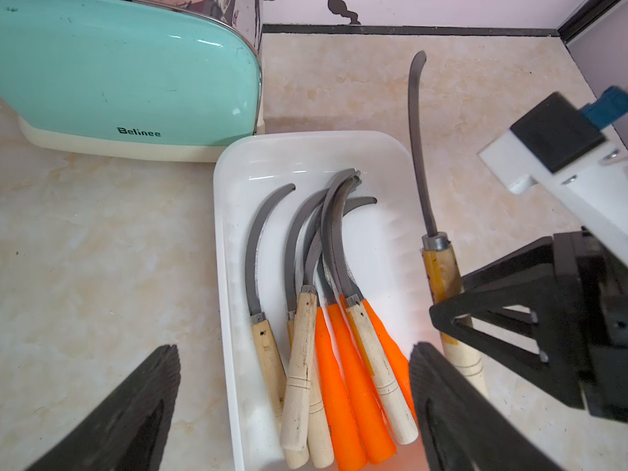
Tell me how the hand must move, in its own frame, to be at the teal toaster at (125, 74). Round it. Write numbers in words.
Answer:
left by fourteen centimetres / up by six centimetres / forward by twenty centimetres
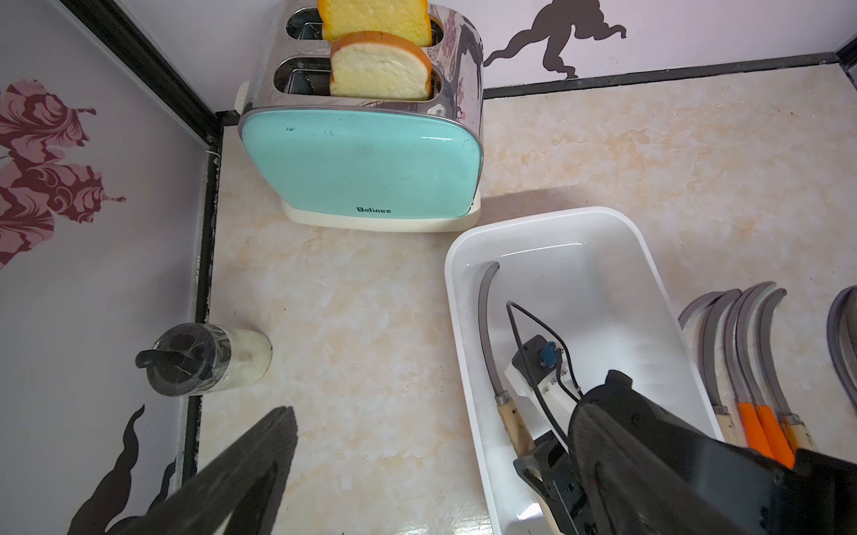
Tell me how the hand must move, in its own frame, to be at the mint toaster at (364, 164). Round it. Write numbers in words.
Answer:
left by six centimetres / up by three centimetres / forward by twenty-three centimetres
